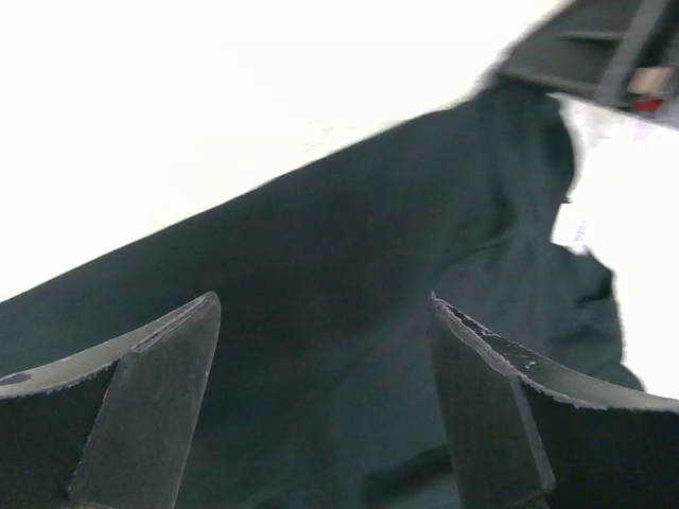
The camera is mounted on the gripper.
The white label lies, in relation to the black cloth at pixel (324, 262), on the right side of it in the image.
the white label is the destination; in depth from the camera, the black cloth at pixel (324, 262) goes farther
